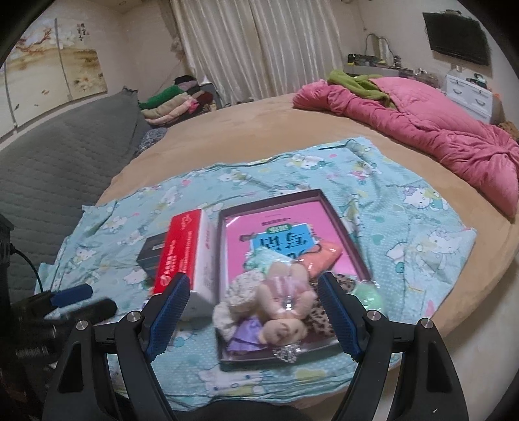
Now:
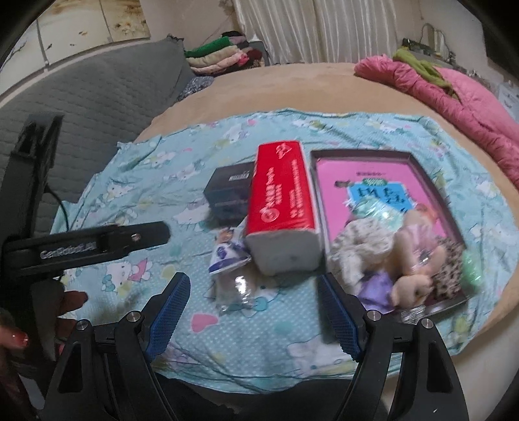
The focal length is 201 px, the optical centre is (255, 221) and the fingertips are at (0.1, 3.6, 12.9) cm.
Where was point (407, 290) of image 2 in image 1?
[269, 333]
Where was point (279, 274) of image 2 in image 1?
[192, 320]
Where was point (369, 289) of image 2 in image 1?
[239, 332]
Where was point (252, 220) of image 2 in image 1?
[157, 284]
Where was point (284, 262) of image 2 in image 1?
[189, 312]
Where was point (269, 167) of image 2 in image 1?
[172, 240]
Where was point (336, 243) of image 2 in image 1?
[227, 293]
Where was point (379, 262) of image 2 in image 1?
[247, 310]
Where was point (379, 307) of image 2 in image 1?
[251, 345]
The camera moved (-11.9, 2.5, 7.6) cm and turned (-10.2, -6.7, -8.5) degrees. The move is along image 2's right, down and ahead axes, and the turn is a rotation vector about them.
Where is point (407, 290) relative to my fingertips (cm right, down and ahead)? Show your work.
Same point in image 1: (269, 333)
Lens distortion: too large to triangulate
Depth by eye ≈ 14.1 cm
Right of the camera ≈ 14.3 cm
Down from the camera ≈ 6.6 cm
Offset = (right, down, depth) − fingertips = (14.3, 6.6, 14.1) − (0.1, 3.6, 12.9) = (14.2, 3.0, 1.2) cm
Between the fingers? no
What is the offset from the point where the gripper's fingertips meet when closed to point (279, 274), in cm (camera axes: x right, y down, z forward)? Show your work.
Same point in image 1: (192, 320)
Lens distortion: too large to triangulate
Depth by eye ≈ 25.3 cm
Right of the camera ≈ 3.0 cm
Down from the camera ≈ 6.9 cm
Offset = (right, down, depth) − fingertips = (3.0, 6.9, 25.3) − (0.1, 3.6, 12.9) = (2.9, 3.3, 12.4) cm
Between the fingers? no
